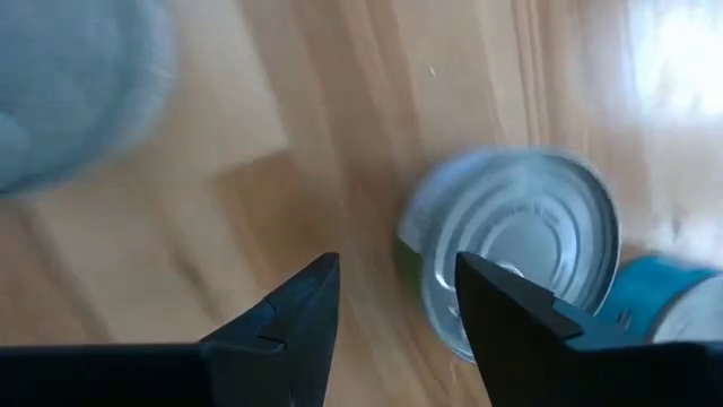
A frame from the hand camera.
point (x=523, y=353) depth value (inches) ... 2.7
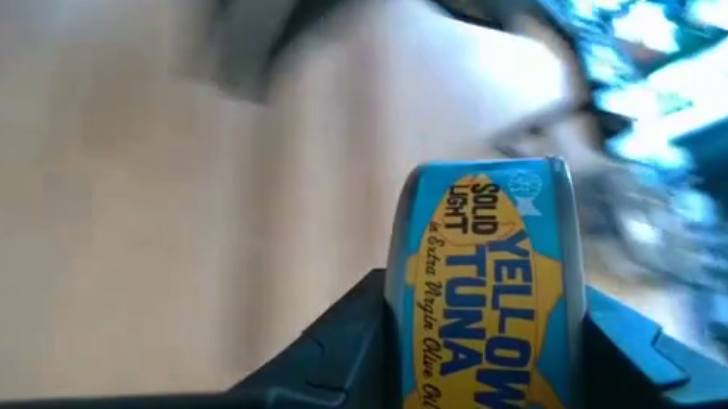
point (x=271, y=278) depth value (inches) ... 8.4
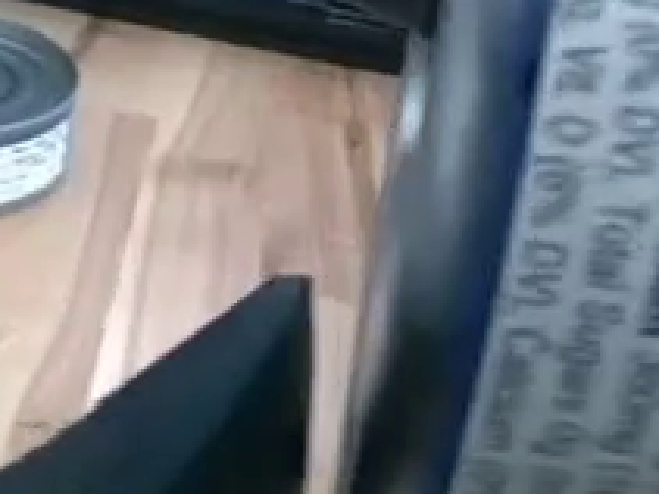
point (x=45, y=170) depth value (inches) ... 13.2
